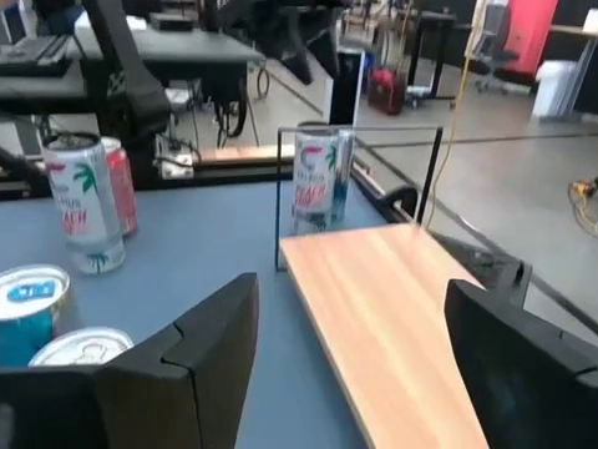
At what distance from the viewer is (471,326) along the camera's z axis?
8.8 centimetres

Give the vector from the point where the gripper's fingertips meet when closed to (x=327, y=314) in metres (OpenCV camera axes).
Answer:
(0.010, 0.067, 0.276)

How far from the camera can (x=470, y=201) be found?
8.779 feet

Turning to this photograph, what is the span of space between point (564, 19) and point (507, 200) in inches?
119.90

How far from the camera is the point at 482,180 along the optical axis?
2999mm

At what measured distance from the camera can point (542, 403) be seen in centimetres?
6.6

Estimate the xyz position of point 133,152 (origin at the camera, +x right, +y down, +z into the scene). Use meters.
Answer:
(-0.265, -0.115, 0.665)

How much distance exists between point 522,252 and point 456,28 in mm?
3095

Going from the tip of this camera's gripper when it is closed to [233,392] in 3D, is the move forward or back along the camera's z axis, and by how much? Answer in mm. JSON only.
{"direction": "back", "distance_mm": 25}

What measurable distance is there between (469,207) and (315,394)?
8.260ft

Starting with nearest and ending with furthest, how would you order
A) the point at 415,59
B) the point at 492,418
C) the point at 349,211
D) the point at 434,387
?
the point at 492,418 < the point at 434,387 < the point at 349,211 < the point at 415,59

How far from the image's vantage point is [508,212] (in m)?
2.567

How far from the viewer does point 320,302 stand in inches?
15.72

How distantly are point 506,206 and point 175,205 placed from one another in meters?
2.553

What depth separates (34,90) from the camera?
37.44 inches

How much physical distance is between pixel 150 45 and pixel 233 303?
3.793 ft

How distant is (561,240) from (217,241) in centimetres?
242.5

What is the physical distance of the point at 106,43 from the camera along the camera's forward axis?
1.911ft

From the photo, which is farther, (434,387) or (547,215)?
(547,215)

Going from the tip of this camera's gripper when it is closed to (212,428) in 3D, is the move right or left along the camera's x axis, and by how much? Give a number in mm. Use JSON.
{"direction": "left", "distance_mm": 32}

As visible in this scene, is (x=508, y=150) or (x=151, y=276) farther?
(x=508, y=150)

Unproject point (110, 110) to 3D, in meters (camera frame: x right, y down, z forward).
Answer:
(-0.278, -0.168, 0.609)

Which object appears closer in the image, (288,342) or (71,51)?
(288,342)

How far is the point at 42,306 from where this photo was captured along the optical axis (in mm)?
259

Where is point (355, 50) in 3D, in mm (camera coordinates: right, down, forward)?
(255, -778, 1793)

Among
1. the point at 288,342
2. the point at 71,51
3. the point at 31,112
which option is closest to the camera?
the point at 288,342

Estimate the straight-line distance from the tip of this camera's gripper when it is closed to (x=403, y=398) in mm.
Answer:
235
